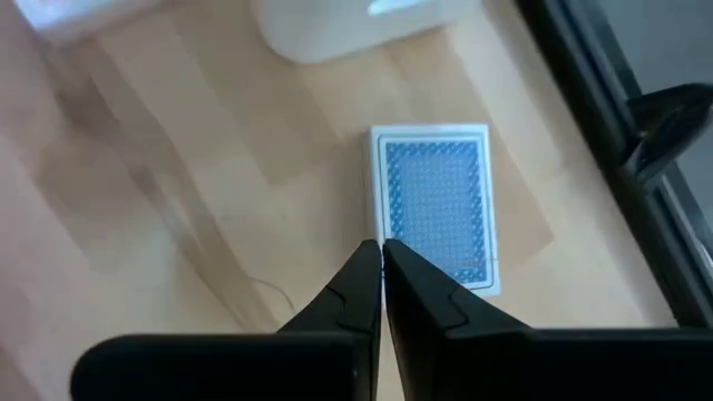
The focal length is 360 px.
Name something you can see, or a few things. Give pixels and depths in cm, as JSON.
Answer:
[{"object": "blue-backed card deck", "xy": [438, 206], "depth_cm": 19.6}]

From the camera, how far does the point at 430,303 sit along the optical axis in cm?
6.7

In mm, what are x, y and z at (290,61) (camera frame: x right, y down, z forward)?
(-35, -74, 197)

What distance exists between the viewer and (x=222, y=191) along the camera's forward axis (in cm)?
18.7

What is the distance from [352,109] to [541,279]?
0.16 metres

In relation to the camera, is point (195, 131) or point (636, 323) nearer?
point (195, 131)

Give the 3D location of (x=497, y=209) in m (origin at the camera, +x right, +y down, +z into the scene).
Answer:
(0.089, 0.007, 0.225)

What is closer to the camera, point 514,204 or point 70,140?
point 70,140

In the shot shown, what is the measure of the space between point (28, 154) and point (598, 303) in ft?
1.10

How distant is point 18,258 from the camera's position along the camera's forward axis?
0.17 meters

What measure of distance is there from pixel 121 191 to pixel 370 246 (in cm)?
14.1

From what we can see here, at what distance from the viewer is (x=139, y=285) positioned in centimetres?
17.7

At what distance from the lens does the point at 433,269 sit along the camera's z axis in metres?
0.09

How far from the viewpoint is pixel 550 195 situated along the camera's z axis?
234 millimetres

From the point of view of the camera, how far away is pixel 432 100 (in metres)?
0.22

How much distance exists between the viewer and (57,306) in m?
0.17

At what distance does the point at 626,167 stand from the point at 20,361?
338 mm

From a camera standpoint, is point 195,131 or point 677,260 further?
point 677,260
